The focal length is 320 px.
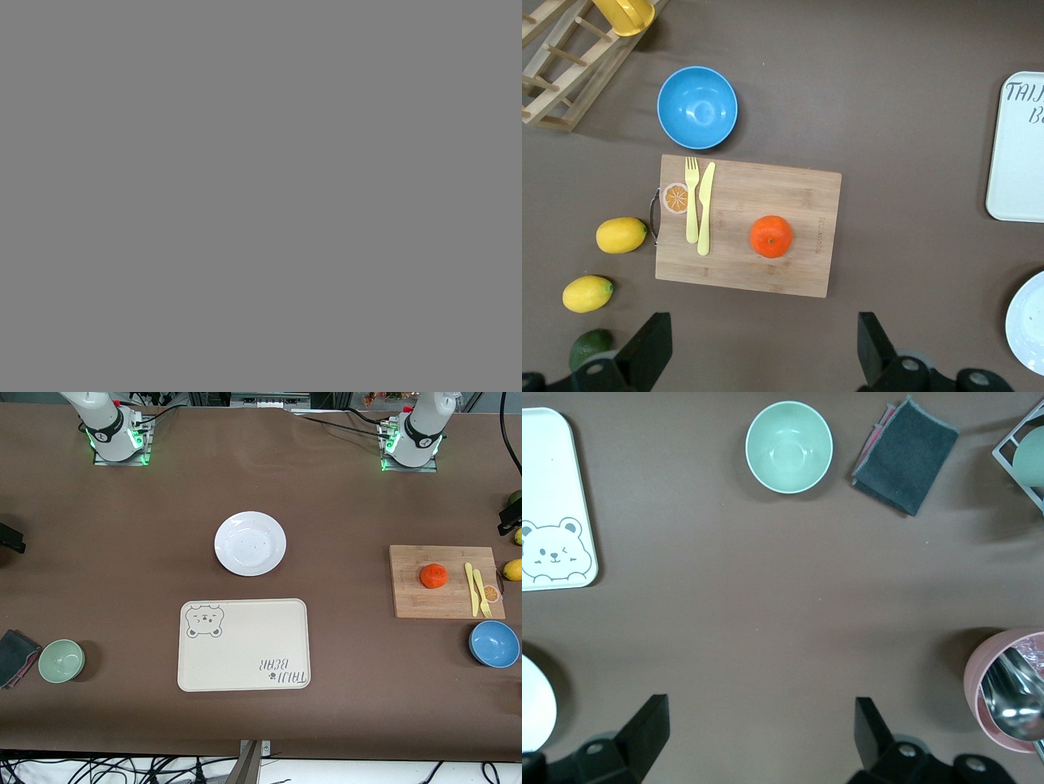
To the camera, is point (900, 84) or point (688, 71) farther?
point (900, 84)

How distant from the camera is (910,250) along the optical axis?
23.30 inches

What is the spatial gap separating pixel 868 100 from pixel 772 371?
1.797 feet

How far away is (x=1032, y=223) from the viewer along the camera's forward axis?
583 millimetres

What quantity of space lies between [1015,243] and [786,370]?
500 mm

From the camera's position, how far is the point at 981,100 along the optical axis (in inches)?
22.08

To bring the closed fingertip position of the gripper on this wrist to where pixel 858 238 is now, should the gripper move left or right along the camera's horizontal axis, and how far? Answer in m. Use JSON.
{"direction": "right", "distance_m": 0.146}

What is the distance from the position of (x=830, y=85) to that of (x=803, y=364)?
0.532m

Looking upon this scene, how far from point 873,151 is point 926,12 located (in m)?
0.255

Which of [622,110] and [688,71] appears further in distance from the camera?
[622,110]

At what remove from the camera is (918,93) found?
561 mm

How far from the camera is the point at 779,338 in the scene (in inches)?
24.14

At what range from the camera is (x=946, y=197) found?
0.580 m

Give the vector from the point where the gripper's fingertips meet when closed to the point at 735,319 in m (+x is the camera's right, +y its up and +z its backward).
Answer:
(-0.087, -0.170, -0.447)

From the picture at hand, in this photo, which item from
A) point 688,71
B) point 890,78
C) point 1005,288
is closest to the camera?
point 688,71

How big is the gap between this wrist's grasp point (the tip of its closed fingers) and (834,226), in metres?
0.428

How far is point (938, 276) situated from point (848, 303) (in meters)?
0.179

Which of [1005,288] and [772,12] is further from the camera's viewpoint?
[1005,288]

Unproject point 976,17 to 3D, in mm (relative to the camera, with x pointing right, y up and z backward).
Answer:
(332, 316, -545)

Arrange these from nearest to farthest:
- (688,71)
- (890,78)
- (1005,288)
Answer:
(688,71), (890,78), (1005,288)

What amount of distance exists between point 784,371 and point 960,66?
0.657 m

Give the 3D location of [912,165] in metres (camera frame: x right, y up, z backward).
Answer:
(0.231, 0.062, -0.575)

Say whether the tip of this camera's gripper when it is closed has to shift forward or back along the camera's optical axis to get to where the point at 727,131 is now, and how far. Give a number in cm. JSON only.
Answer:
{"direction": "forward", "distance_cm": 37.3}

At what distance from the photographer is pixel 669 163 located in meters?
0.570

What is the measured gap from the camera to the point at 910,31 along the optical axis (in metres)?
0.550

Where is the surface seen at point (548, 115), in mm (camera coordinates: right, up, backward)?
(-433, 153, -571)

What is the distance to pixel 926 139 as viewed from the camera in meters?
0.570
